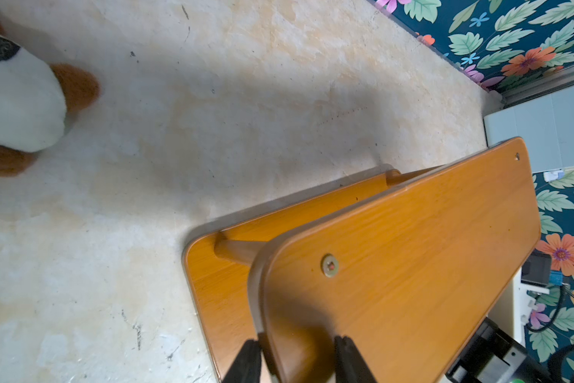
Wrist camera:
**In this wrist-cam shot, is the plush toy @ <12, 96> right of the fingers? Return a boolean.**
false

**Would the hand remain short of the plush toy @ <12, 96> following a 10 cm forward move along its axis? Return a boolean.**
false

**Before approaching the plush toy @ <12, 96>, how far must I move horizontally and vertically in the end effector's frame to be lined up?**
15.3 cm left, 7.6 cm up

